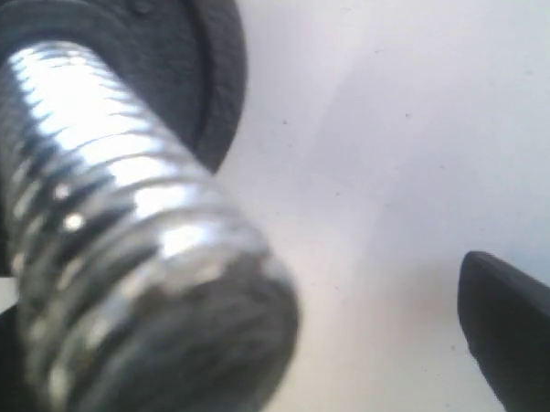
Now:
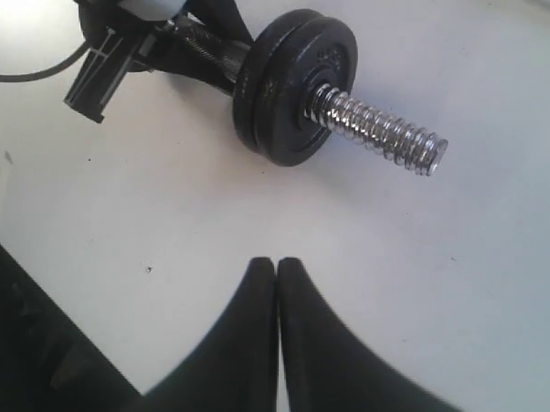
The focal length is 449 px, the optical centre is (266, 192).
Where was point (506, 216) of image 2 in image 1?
out of view
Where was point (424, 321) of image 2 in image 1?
out of view
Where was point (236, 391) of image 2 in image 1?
on the gripper
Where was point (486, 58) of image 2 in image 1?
out of view
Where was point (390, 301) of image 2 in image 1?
out of view
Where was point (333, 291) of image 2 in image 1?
out of view
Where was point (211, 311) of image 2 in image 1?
out of view
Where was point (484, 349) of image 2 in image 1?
out of view
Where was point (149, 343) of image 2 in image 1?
out of view
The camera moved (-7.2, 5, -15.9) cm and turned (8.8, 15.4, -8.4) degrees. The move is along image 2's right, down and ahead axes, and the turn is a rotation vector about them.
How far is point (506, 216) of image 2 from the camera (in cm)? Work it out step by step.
Match in image 1: out of view, so can't triangulate
Depth ~ 27.7 cm
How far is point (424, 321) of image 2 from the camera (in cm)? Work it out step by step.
Match in image 1: out of view, so can't triangulate
Depth ~ 27.8 cm
